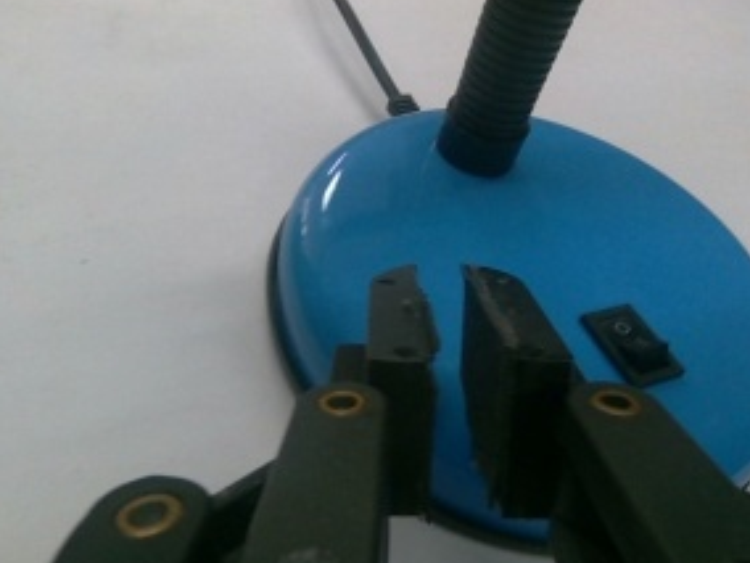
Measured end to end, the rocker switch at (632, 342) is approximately 19 mm.
